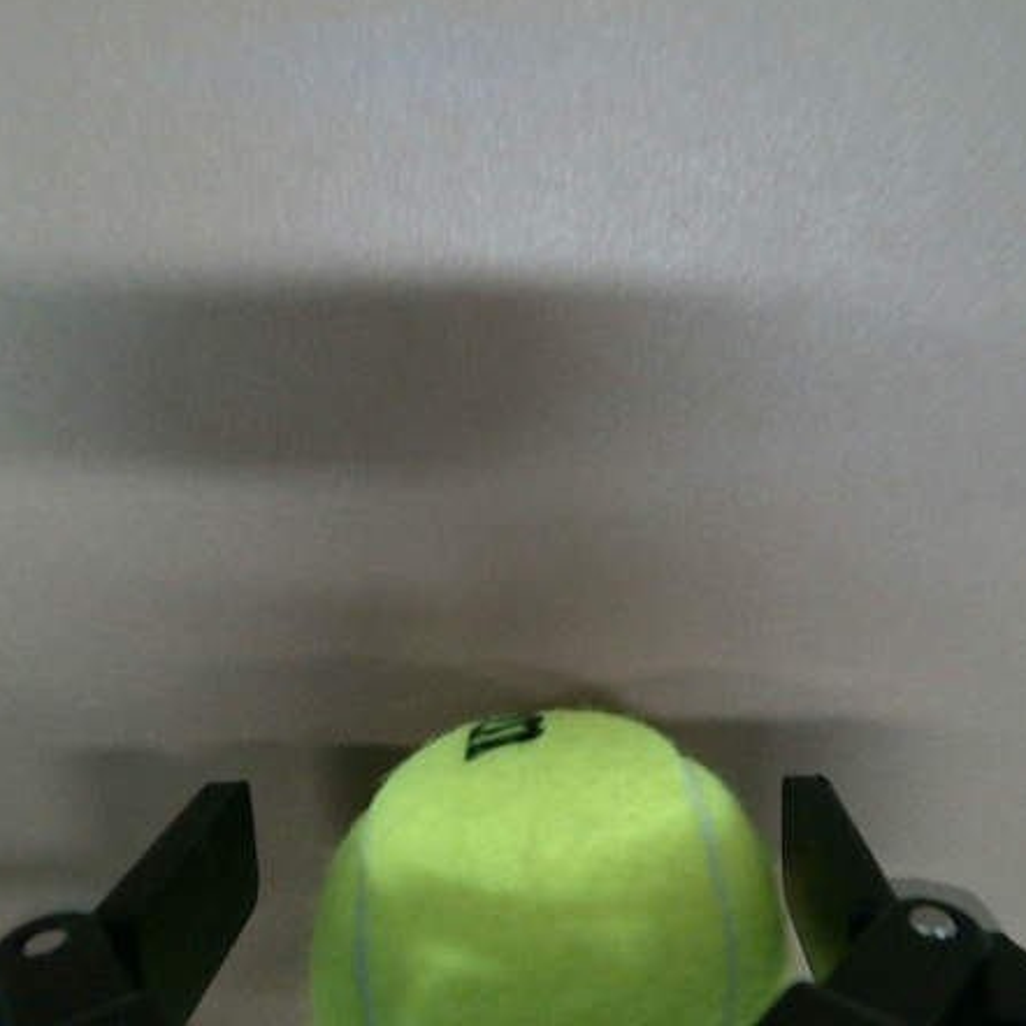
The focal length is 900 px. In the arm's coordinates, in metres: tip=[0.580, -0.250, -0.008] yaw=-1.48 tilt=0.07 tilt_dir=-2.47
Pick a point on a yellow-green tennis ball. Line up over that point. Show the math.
Yellow-green tennis ball: pixel (551, 869)
Where the gripper would land: (519, 799)
Offset right in the picture ~ 0.005 m
Offset up in the picture ~ 0.013 m, after correcting for the viewing angle (in raw pixels, the point is below the landing spot)
Picture right, in the arm's axes = (cos(yaw), sin(yaw)) = (cos(-1.48), sin(-1.48)) = (0.091, -0.996)
Picture up, in the arm's axes = (-sin(yaw), cos(yaw)) = (0.996, 0.091)
Move = offset right * picture right + offset up * picture up = 0.005 * (0.091, -0.996) + 0.013 * (0.996, 0.091) = (0.013, -0.004) m
New position = tip + move = (0.580, -0.250) + (0.013, -0.004) = (0.593, -0.254) m
Distance to move = sqrt(0.013**2 + (-0.004)**2) = 0.014 m
Lined up before the move (within 0.02 m)? 0.014 < 0.02, so yes
